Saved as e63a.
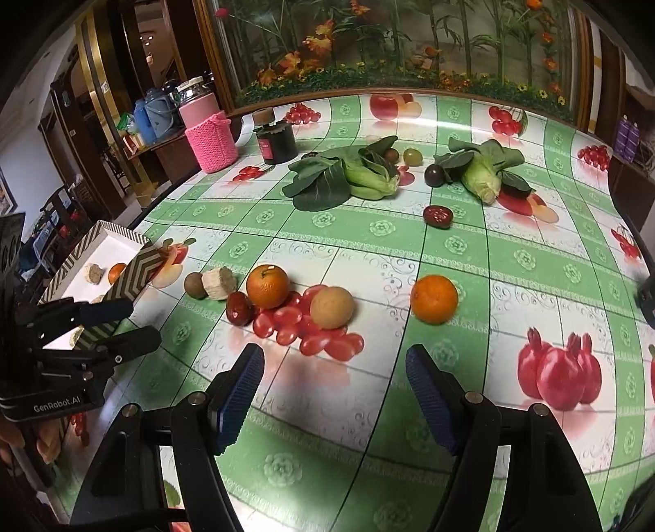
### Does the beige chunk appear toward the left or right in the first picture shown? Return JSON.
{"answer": "left"}

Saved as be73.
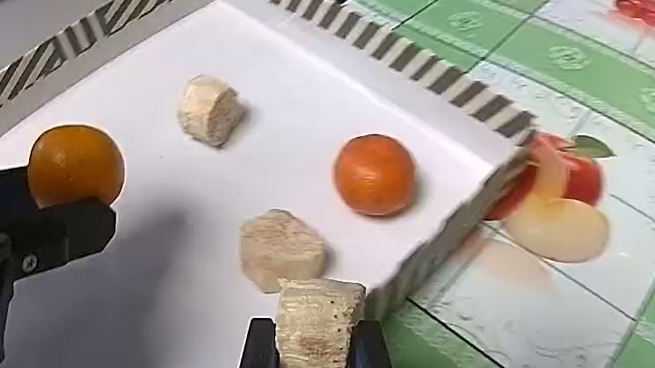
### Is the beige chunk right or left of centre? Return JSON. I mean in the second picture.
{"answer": "left"}

